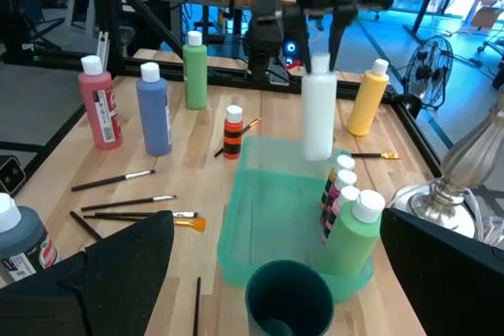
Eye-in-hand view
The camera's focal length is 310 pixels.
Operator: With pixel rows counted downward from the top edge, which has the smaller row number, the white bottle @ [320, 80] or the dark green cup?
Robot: The white bottle
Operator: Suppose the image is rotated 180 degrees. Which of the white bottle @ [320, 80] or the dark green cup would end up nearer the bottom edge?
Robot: The white bottle
